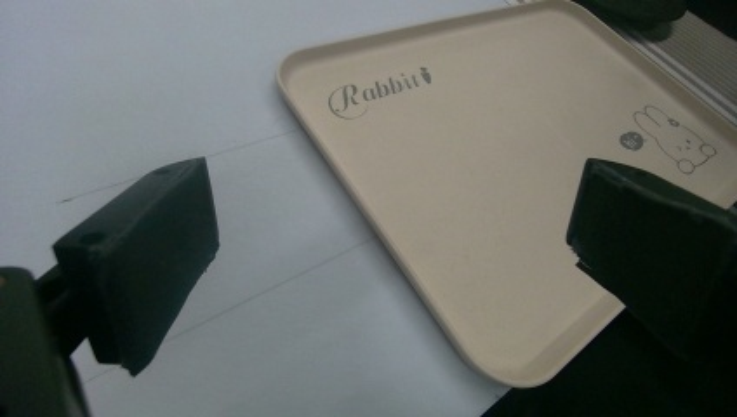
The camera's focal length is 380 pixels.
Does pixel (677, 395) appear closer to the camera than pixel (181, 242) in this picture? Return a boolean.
False
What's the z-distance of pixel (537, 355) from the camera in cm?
I'd estimate 20.6 centimeters.
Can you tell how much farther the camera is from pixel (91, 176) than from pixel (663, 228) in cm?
13.6 centimeters behind.
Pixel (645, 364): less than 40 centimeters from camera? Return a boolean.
True
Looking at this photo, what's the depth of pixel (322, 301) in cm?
Maybe 19.6 centimeters.
